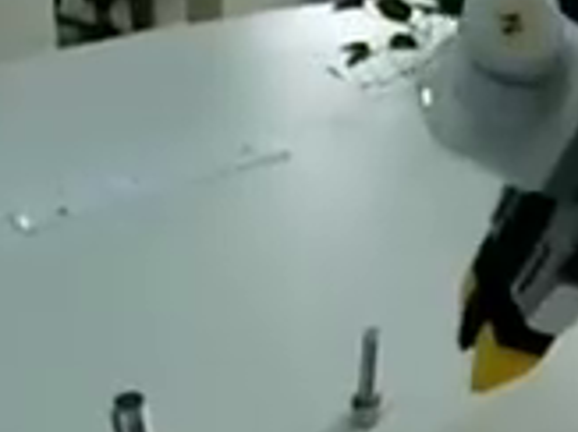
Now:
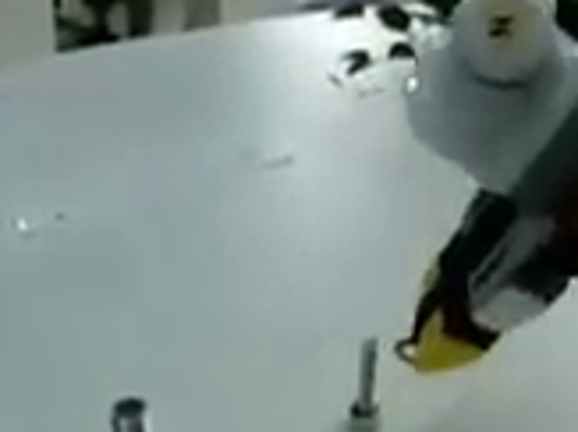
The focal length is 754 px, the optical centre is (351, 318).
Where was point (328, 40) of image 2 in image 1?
[328, 32]
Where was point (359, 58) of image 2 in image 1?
[360, 49]
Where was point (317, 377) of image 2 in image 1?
[318, 368]
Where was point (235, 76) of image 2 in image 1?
[237, 69]
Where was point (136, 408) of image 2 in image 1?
[135, 402]
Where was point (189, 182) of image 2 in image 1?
[190, 176]
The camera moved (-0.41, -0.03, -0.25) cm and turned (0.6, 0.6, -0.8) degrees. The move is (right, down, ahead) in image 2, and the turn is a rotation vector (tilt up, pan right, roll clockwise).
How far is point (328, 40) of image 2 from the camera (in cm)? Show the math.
In image 1: (328, 32)
Lens distortion: too large to triangulate
Estimated depth: about 124.0 cm
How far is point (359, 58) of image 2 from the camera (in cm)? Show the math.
In image 1: (360, 49)
Lens distortion: too large to triangulate
Estimated depth: about 92.7 cm
